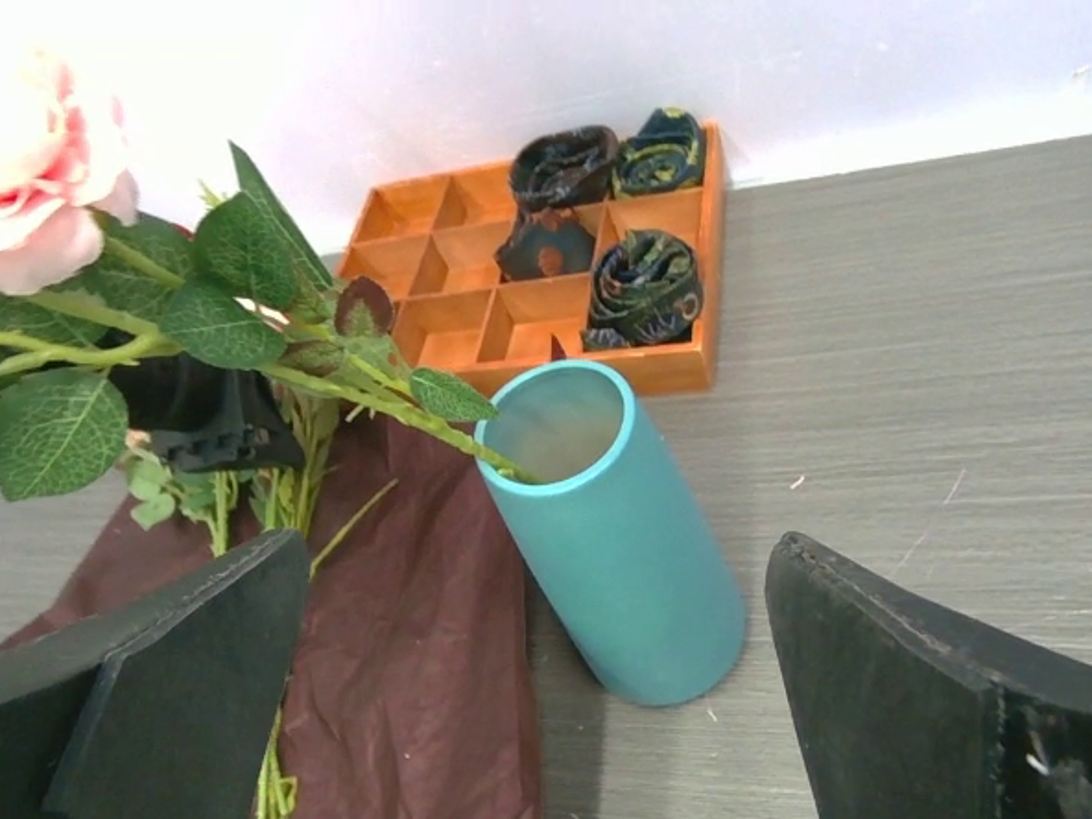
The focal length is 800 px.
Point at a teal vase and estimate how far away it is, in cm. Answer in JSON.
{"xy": [611, 534], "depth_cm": 32.7}
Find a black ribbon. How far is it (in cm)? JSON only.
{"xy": [644, 308], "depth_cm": 55.0}
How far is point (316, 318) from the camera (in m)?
0.232
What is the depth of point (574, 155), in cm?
69.0
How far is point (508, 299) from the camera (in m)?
0.650
